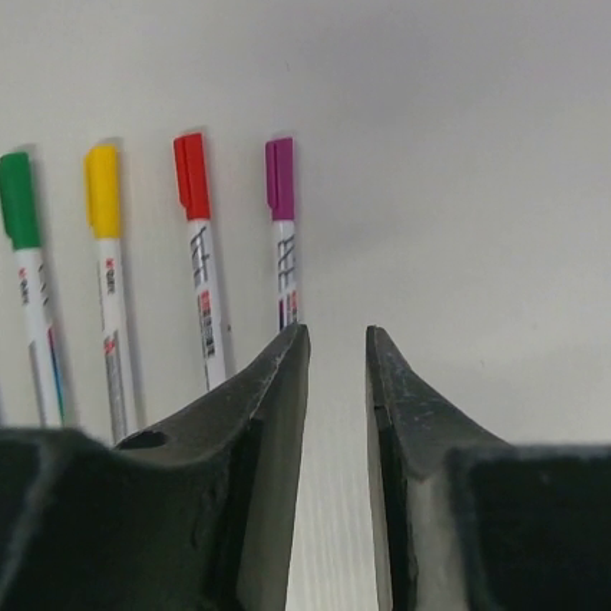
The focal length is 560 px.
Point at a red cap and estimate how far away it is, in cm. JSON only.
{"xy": [187, 145], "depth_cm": 25.8}
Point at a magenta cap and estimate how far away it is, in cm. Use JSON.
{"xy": [280, 151], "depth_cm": 27.1}
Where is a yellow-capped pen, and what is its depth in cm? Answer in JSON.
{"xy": [101, 162], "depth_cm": 24.8}
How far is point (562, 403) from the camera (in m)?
0.312
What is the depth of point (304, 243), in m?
0.279
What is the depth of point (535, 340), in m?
0.310
